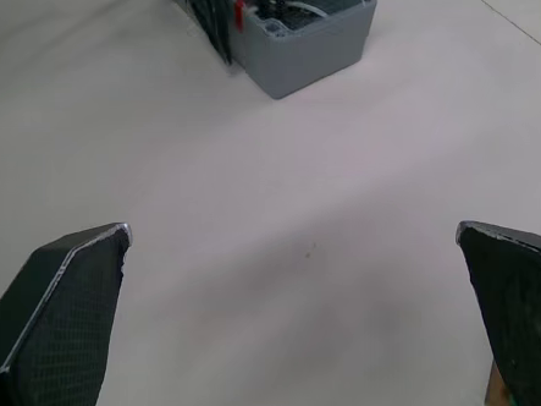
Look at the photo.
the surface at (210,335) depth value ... 205 millimetres
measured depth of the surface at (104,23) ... 318 millimetres
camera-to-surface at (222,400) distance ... 191 millimetres
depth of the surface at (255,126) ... 270 millimetres
